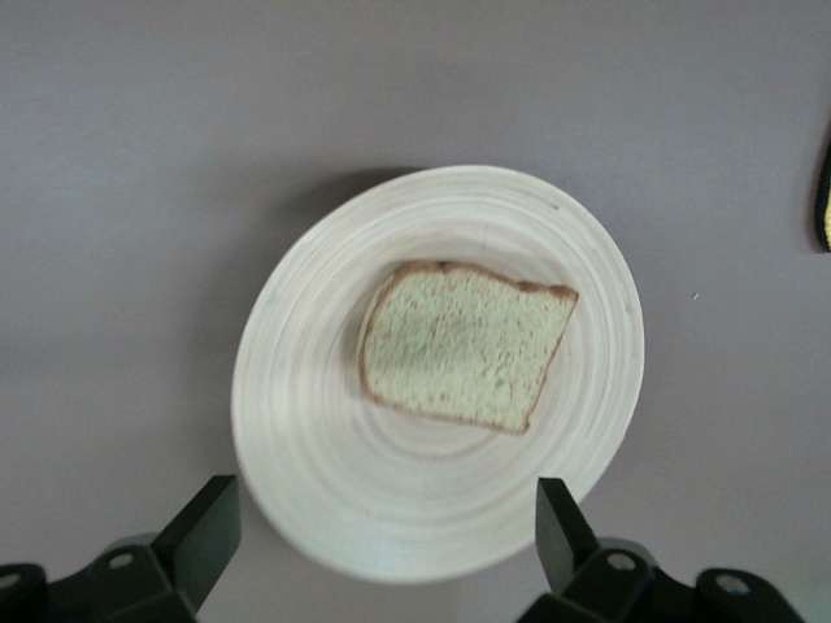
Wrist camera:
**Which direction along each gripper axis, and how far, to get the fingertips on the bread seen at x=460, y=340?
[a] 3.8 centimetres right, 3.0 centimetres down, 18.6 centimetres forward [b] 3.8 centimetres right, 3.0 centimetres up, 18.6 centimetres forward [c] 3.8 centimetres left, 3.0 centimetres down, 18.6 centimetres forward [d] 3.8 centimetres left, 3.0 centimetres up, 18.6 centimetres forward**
b

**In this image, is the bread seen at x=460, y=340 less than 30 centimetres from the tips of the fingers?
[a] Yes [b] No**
a

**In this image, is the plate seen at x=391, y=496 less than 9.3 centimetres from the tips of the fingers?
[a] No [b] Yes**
a

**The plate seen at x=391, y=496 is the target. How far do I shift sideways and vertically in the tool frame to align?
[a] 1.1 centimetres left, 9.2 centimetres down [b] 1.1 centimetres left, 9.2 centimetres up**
a

